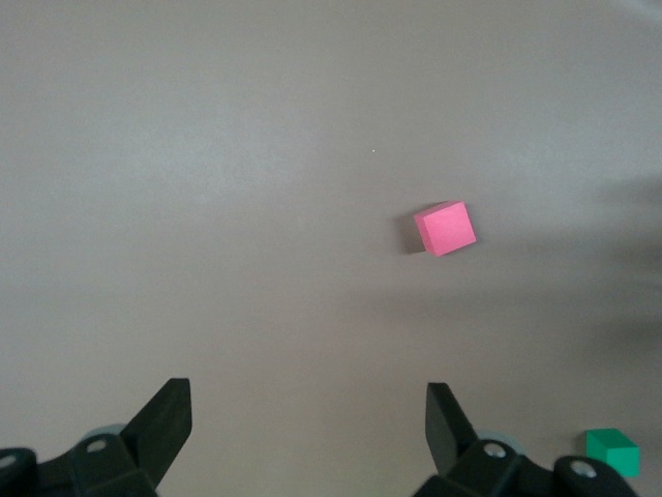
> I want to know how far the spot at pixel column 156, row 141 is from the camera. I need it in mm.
Approximately 587 millimeters.
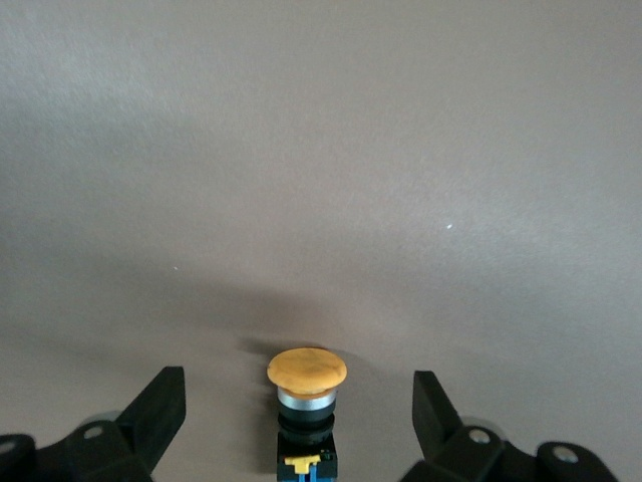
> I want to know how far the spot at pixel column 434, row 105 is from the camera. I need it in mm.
Approximately 194 millimeters.
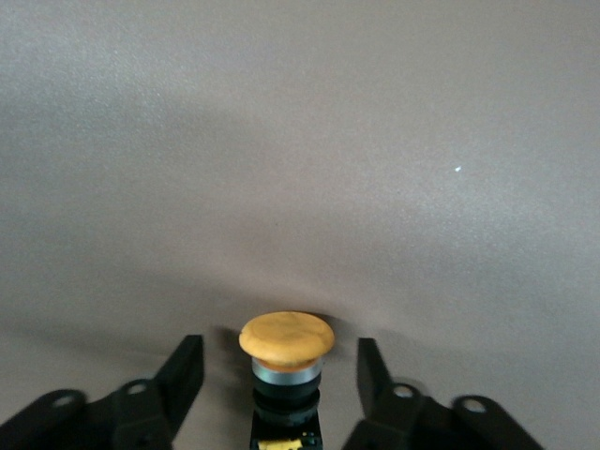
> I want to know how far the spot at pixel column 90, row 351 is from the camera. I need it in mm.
Approximately 165 millimeters.
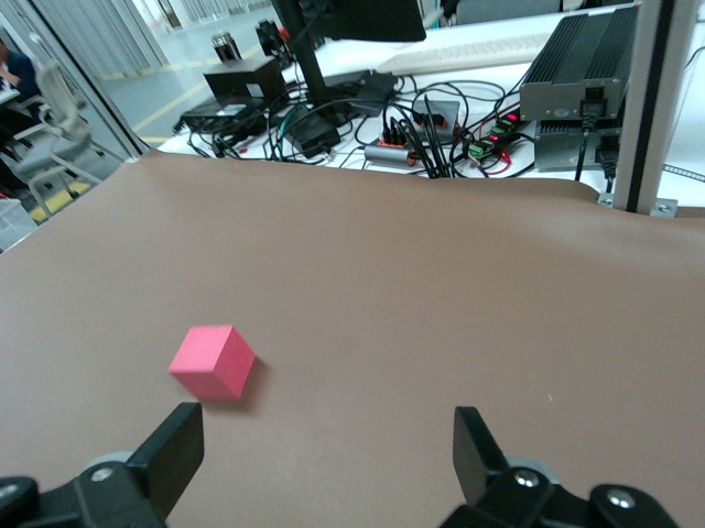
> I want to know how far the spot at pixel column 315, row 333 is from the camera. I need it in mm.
Approximately 509 millimeters.
